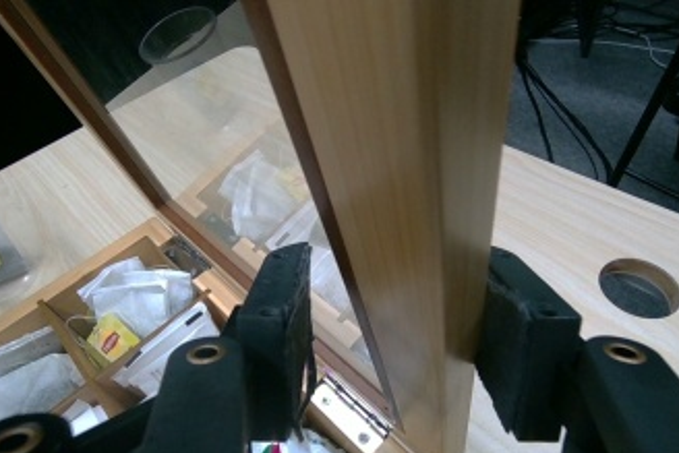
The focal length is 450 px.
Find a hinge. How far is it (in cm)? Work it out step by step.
Position in the image: (365, 427)
Edge pixels: (337, 426), (360, 402)
Apparent span = √((360 − 337)² + (426 − 402)²) = 33 px
Real span ≈ 1.4 cm
Distance from the camera = focal length × real span / apparent span = 450 × 1.4 / 33 = 19.1 cm
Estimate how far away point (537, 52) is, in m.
1.73
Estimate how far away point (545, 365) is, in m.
0.07
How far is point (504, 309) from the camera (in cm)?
8.0
